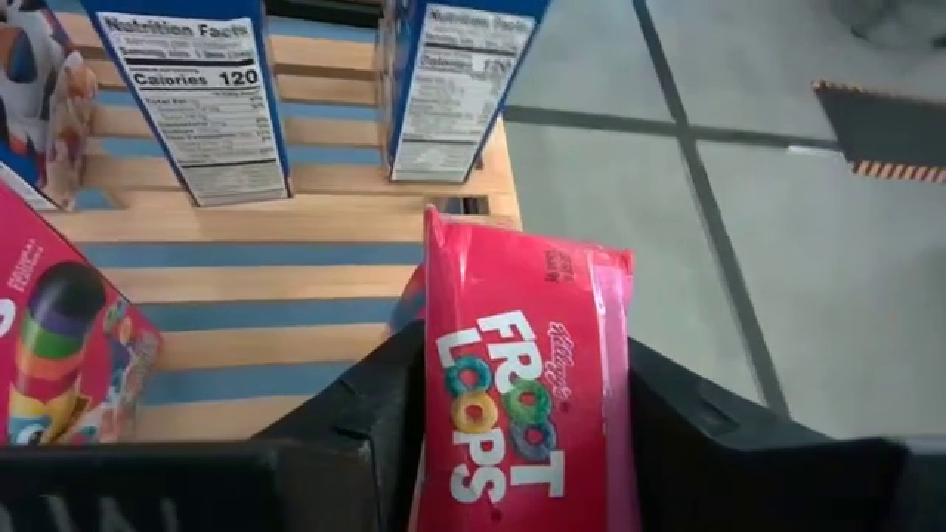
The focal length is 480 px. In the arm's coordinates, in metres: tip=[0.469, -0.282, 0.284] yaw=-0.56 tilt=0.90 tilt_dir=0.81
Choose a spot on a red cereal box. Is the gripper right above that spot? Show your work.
Red cereal box: pixel (525, 399)
Where the gripper would land: (516, 346)
Offset right in the picture ~ -0.009 m
Offset up in the picture ~ -0.020 m
Picture right, in the arm's axes = (cos(yaw), sin(yaw)) = (cos(-0.56), sin(-0.56)) = (0.847, -0.531)
Picture up, in the arm's axes = (-sin(yaw), cos(yaw)) = (0.531, 0.847)
Move = offset right * picture right + offset up * picture up = -0.009 * (0.847, -0.531) + (-0.020) * (0.531, 0.847) = (-0.018, -0.012) m
Target = tip + move = (0.469, -0.282) + (-0.018, -0.012) = (0.451, -0.294) m
Distance to move = sqrt((-0.018)**2 + (-0.012)**2) = 0.022 m
Lined up (within 0.02 m)? 0.022 >= 0.02, so no
